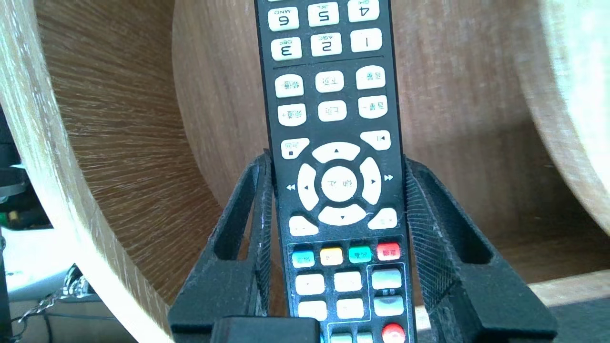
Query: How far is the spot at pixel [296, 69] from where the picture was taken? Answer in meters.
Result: 0.113 m
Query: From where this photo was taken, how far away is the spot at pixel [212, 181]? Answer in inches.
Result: 8.7 in
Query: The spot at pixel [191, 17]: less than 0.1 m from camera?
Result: no
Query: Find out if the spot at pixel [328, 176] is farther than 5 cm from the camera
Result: yes
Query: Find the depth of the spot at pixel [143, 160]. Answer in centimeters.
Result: 15.8 cm
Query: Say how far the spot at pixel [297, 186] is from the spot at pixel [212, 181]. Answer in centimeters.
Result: 12.4 cm
